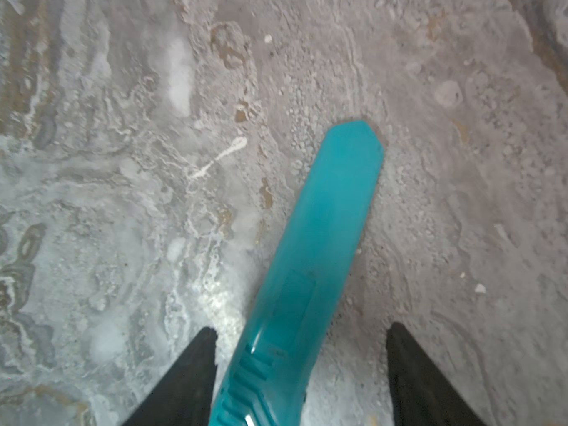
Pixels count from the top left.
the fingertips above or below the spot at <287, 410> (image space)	above
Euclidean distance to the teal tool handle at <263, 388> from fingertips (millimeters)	17
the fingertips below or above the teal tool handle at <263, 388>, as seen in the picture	above
